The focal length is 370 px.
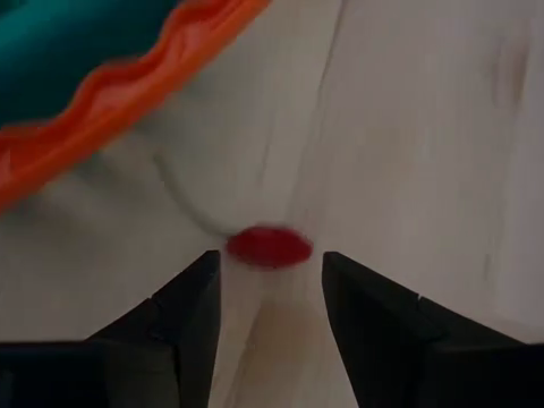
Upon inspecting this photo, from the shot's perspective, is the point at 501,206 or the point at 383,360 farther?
the point at 501,206

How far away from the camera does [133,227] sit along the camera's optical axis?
0.444ft

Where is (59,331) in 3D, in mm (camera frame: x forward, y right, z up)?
(124, -76, -46)

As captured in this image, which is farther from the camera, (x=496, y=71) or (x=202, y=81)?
(x=496, y=71)

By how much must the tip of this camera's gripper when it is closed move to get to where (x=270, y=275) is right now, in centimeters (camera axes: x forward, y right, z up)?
(3.2, -0.1, -0.8)

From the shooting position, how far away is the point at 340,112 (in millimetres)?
161

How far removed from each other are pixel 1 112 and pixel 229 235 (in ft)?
0.307

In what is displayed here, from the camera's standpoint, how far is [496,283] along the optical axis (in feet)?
0.523

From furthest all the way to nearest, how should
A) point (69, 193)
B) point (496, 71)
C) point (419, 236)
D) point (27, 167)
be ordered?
1. point (496, 71)
2. point (419, 236)
3. point (69, 193)
4. point (27, 167)

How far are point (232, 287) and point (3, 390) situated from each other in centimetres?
10.6

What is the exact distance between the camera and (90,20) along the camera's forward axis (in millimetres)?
59

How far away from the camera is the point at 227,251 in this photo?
140 mm

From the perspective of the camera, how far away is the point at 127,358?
39 millimetres

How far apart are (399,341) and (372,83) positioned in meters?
0.128

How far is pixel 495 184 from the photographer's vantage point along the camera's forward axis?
16.8cm

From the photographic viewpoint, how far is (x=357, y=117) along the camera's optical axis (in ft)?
0.531

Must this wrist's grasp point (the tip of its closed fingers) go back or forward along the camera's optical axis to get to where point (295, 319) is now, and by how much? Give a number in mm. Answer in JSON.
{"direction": "forward", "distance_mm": 31}

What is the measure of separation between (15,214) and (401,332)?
0.135m

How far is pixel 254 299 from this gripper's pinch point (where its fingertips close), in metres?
0.034

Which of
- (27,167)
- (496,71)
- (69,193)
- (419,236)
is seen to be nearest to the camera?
(27,167)

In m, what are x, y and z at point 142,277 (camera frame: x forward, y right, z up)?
(0.132, -0.048, -0.027)

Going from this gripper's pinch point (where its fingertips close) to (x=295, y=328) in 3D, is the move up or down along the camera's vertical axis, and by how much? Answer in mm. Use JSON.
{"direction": "down", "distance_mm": 27}

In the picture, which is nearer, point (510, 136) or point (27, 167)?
point (27, 167)

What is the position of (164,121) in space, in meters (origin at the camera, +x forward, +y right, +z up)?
(0.145, -0.044, 0.033)

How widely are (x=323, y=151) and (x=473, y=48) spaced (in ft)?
0.303

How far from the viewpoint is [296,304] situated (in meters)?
0.142

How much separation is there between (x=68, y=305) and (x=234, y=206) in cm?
7.1
